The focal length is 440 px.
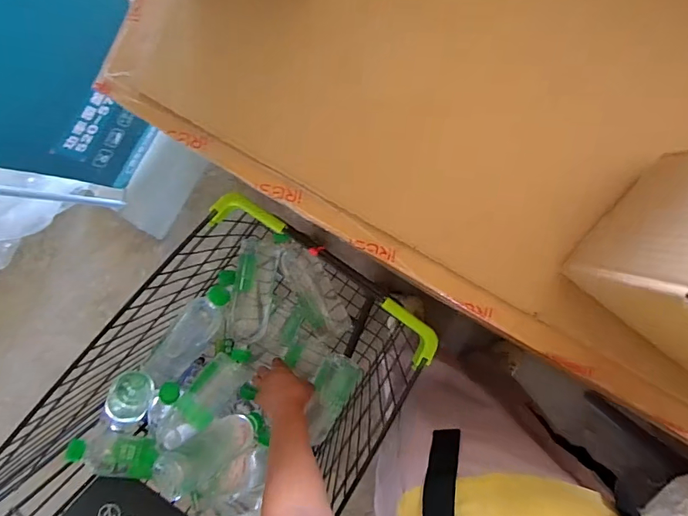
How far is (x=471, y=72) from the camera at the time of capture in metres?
0.534

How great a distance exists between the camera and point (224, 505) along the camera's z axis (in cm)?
76.0

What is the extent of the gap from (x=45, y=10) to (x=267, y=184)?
1.815 feet

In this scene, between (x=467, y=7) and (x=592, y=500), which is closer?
(x=592, y=500)

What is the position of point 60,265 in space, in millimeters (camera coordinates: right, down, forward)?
(-830, 23, 1244)

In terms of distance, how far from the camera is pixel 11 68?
27.04 inches

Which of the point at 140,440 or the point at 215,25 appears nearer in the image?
the point at 215,25

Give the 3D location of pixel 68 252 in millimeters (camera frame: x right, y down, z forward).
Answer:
(-798, -15, 1231)

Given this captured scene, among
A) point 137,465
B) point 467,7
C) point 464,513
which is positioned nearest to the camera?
point 464,513

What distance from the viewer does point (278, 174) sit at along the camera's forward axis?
444 millimetres

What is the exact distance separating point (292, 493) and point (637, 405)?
34.8 centimetres

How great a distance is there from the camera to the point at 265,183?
44.6cm

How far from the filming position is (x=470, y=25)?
0.504 m

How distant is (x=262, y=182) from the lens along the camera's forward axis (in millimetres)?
447

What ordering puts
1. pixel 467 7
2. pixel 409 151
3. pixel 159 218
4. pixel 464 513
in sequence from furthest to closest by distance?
pixel 159 218 → pixel 409 151 → pixel 467 7 → pixel 464 513

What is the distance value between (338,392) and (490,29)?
22.48 inches

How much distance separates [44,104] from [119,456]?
0.642 m

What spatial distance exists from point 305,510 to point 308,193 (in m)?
0.307

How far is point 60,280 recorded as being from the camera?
1.258 meters

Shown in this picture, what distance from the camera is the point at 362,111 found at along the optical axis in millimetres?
518

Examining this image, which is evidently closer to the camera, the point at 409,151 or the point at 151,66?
the point at 151,66

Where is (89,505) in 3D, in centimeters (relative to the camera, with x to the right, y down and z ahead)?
(-40.1, 38.9, 66.2)

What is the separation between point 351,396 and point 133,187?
0.817 m
